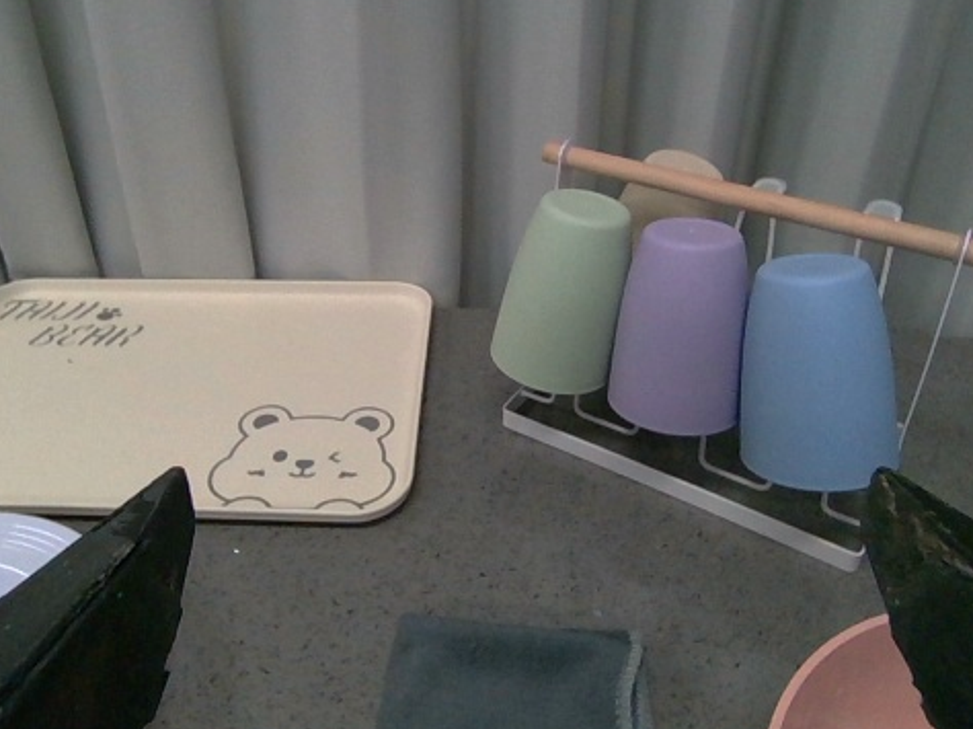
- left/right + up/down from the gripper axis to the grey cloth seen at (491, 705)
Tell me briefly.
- Go 1.3 centimetres right and 26.8 centimetres down.
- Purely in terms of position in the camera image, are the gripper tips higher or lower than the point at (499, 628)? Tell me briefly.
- In the camera image, the gripper tips appear higher than the point at (499, 628).
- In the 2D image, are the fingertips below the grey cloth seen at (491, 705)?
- No.
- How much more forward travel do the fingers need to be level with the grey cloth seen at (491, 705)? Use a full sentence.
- Along the tool axis, the grey cloth seen at (491, 705) sits beyond the tool tip by 15.0 centimetres.
